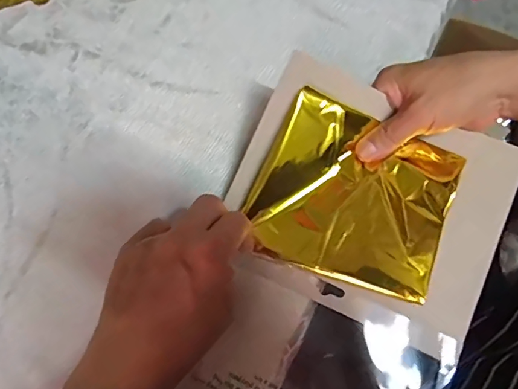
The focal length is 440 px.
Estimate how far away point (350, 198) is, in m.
0.304
